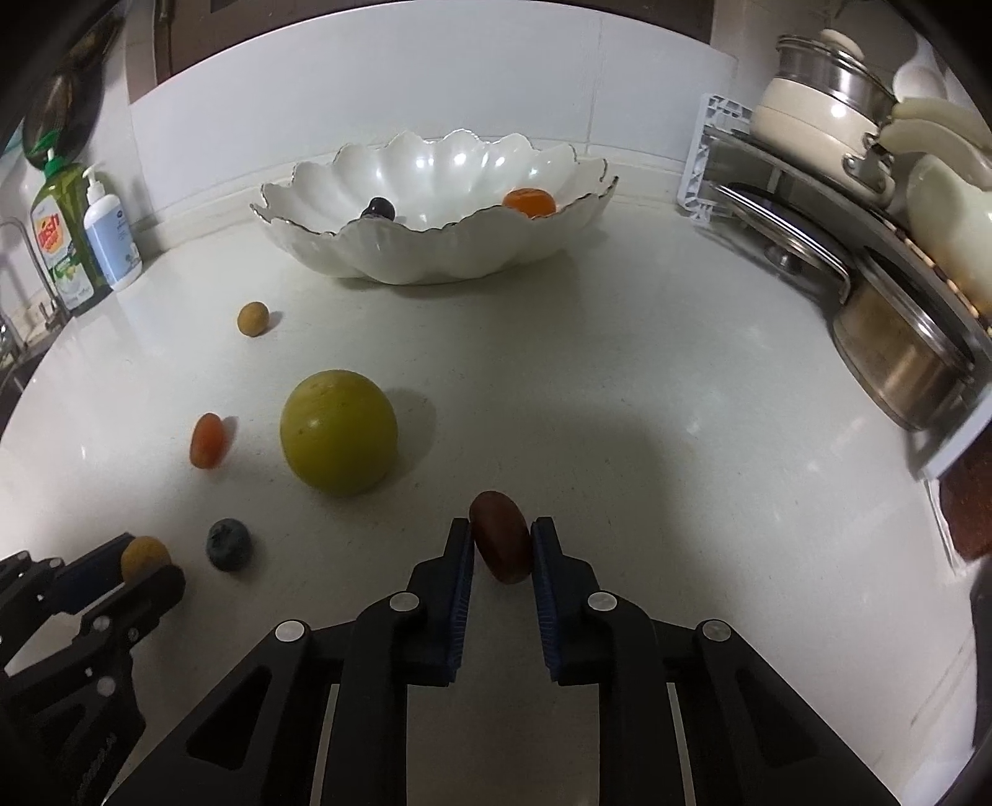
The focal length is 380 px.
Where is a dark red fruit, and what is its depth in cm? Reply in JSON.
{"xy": [501, 536], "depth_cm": 11.1}
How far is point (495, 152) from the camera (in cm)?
32.1
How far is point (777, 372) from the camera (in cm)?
20.9
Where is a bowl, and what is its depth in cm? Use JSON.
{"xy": [434, 255], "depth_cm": 18.6}
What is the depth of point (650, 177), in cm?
37.5
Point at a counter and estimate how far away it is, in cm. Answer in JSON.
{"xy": [620, 384], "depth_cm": 19.2}
